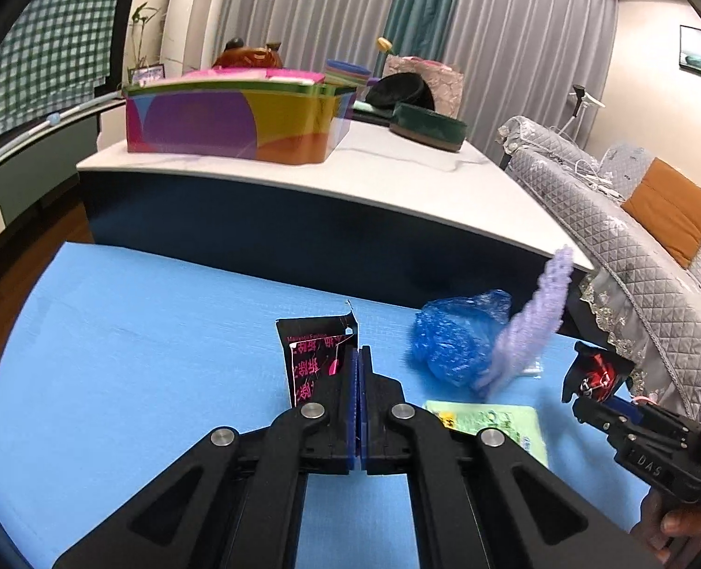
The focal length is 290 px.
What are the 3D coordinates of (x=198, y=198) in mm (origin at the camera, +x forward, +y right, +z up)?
(218, -133, 75)

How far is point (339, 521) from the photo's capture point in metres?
0.126

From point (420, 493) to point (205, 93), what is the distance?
0.293 m

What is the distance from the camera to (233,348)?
0.668 feet

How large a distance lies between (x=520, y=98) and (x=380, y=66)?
40.10 inches

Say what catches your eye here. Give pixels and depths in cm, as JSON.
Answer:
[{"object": "blue mat", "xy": [148, 333], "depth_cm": 19.3}, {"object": "white-topped counter", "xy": [405, 174], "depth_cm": 27.6}, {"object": "crumpled blue plastic bag", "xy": [456, 337], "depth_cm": 20.4}, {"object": "colourful box", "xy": [232, 118], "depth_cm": 20.5}]

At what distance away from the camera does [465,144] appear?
0.607 m

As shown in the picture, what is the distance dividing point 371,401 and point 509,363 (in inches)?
4.78

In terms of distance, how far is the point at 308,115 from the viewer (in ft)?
0.680

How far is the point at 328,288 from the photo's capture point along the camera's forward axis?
265 mm

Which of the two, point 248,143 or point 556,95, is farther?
point 556,95

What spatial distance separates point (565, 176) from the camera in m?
0.879

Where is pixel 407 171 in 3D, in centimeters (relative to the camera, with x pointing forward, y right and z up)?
(28.7, 6.0, 12.1)

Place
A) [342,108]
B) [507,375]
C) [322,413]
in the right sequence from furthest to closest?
[342,108]
[507,375]
[322,413]

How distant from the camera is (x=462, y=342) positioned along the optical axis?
0.654 feet

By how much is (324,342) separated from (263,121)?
191 millimetres

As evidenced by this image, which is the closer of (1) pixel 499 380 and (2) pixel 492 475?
(2) pixel 492 475

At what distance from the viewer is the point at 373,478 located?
0.151 m
